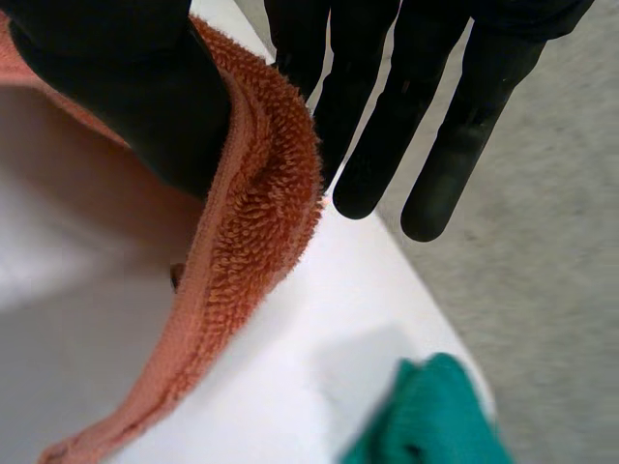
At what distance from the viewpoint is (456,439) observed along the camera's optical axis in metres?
0.290

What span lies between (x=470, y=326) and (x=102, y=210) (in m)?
0.585

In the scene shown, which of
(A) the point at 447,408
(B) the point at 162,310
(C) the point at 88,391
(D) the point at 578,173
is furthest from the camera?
(D) the point at 578,173

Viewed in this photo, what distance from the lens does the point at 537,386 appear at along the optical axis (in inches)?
23.56

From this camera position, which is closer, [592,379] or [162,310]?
[162,310]

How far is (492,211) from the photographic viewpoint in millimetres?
580

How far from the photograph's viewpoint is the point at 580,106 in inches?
20.04

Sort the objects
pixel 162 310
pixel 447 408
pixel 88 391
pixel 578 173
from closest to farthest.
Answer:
1. pixel 88 391
2. pixel 162 310
3. pixel 447 408
4. pixel 578 173

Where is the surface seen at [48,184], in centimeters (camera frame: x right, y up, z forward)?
(-14.7, 2.6, 21.6)

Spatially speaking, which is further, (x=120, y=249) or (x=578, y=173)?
(x=578, y=173)

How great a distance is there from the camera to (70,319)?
0.186 meters

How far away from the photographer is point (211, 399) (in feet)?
0.726

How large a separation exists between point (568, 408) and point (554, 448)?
7.6 cm

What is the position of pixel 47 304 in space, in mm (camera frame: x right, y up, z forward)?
(-125, -37, 182)

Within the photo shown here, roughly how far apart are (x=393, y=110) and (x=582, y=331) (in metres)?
0.600

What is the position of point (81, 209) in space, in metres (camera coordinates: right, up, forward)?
(-0.133, 0.012, 0.224)

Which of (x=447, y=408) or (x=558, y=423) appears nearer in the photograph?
(x=447, y=408)

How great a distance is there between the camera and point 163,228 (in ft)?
0.865

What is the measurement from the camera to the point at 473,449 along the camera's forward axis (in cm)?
30.4

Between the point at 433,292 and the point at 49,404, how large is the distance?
1.907 feet

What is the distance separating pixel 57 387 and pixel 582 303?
642 millimetres

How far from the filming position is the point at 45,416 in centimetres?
15.9

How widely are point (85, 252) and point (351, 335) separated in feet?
0.821
